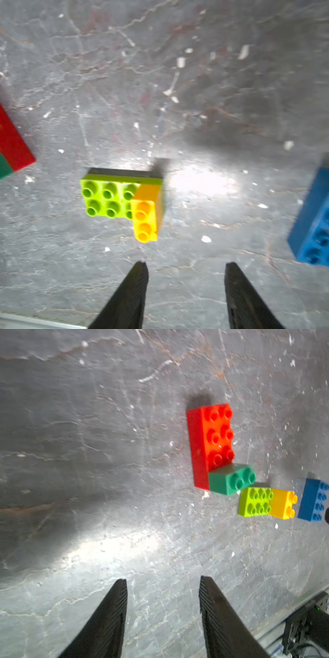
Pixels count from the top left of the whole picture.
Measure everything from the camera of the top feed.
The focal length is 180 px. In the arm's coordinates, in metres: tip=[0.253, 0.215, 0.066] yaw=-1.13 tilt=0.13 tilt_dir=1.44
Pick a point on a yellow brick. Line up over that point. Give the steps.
Yellow brick: at (146, 215)
Going straight down, the gripper lands at: (197, 202)
Error right in the image ~ -0.033 m
Error up in the image ~ 0.007 m (measured in the arm's xy plane; from this camera angle, the point appears below the landing spot)
Image right, in the arm's axes = (cos(yaw), sin(yaw)) = (cos(-1.13), sin(-1.13)) = (0.427, -0.904)
Image up, in the arm's axes = (-sin(yaw), cos(yaw)) = (0.904, 0.427)
Move = error right * image right + error up * image up = -0.033 * (0.427, -0.904) + 0.007 * (0.904, 0.427) = (-0.008, 0.033) m
New position = tip + move = (0.253, 0.215) + (-0.008, 0.033) = (0.245, 0.248) m
Length of the move = sqrt((-0.008)**2 + 0.033**2) = 0.034 m
Already lined up (within 0.02 m)? 0.034 >= 0.02, so no
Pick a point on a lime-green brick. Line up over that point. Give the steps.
Lime-green brick: at (106, 193)
Going straight down, the gripper lands at: (197, 202)
Error right in the image ~ -0.070 m
Error up in the image ~ 0.010 m
Image right, in the arm's axes = (cos(yaw), sin(yaw)) = (cos(-1.13), sin(-1.13)) = (0.427, -0.904)
Image up, in the arm's axes = (-sin(yaw), cos(yaw)) = (0.904, 0.427)
Move = error right * image right + error up * image up = -0.070 * (0.427, -0.904) + 0.010 * (0.904, 0.427) = (-0.021, 0.068) m
New position = tip + move = (0.253, 0.215) + (-0.021, 0.068) = (0.232, 0.283) m
Length of the move = sqrt((-0.021)**2 + 0.068**2) = 0.071 m
Already lined up (within 0.02 m)? 0.071 >= 0.02, so no
